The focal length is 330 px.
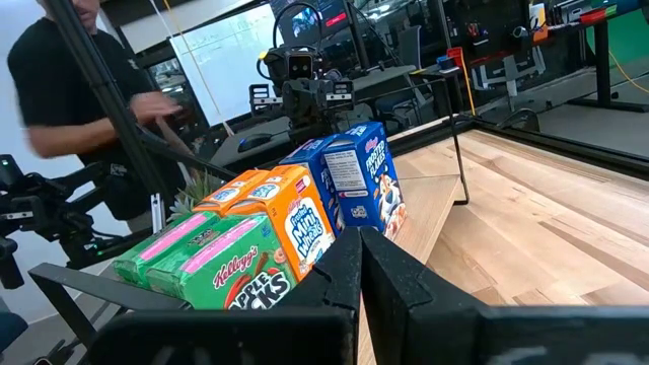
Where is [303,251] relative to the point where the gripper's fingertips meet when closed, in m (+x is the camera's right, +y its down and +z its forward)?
(-0.034, 0.039, 0.168)

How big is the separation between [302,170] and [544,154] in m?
0.448

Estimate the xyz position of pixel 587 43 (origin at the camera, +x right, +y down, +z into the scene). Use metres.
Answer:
(2.720, -1.490, 3.461)

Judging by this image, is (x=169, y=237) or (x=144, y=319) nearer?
(x=144, y=319)

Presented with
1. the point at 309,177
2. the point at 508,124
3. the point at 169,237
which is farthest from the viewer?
the point at 508,124

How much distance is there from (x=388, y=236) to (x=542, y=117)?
3512 millimetres

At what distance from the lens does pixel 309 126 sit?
2.244ft

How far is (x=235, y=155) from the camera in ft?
3.685

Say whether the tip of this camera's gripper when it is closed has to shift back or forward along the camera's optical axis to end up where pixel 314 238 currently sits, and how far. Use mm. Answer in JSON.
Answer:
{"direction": "forward", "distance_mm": 183}

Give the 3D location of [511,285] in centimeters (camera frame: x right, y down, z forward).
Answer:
(17.4, 9.9, 31.5)

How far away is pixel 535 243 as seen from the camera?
0.355 m

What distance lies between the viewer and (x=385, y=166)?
368mm

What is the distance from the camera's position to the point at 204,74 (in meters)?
3.296

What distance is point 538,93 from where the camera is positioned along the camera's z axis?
11.365ft

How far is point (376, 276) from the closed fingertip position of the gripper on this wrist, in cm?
3.0

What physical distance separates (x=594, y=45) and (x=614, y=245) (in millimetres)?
3341

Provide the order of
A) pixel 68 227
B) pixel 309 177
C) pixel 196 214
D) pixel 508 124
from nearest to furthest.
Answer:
pixel 196 214, pixel 309 177, pixel 508 124, pixel 68 227

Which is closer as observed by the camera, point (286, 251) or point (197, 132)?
point (286, 251)

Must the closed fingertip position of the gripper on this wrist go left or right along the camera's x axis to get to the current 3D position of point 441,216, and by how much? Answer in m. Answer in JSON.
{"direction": "right", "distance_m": 0.117}

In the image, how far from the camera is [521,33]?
2.141 metres

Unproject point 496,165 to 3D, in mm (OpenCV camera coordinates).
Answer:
(279, -30, 555)

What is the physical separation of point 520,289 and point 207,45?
358.2 centimetres

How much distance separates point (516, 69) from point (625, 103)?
37.60 inches

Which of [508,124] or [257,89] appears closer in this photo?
[257,89]

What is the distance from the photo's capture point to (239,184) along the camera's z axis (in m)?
0.305

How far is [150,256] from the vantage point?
0.766ft

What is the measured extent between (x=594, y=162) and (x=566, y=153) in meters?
0.052
